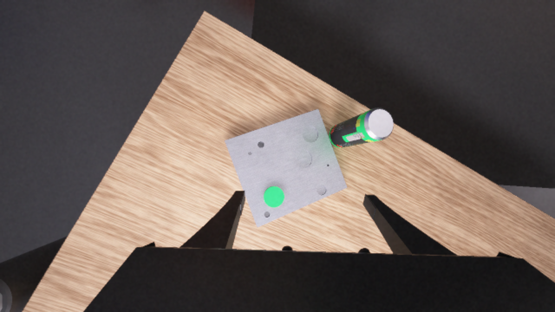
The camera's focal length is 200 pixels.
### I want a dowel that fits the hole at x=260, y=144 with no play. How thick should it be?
around 1.3 cm

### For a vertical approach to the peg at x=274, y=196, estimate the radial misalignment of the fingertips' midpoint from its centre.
around 3.8 cm

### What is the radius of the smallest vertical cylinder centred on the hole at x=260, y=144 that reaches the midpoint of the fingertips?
around 6.9 cm

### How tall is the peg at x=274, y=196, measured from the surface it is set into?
around 0.7 cm

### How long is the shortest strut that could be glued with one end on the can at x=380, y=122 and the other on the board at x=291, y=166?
around 0.7 cm

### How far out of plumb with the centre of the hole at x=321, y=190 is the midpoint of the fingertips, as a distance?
around 12.0 cm

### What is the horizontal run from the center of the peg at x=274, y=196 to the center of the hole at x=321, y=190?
around 10.2 cm

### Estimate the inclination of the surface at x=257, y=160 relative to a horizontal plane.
around 0 deg

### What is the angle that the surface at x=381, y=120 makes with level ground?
around 0 deg

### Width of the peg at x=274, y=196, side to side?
around 4.0 cm

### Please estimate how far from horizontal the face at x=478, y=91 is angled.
around 90 deg

